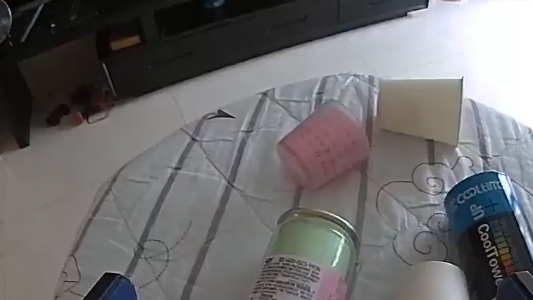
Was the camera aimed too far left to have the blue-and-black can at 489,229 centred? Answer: Yes
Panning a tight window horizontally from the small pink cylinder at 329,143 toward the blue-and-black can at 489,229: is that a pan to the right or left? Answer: Right
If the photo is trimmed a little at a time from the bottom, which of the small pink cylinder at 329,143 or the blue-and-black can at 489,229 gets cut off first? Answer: The blue-and-black can
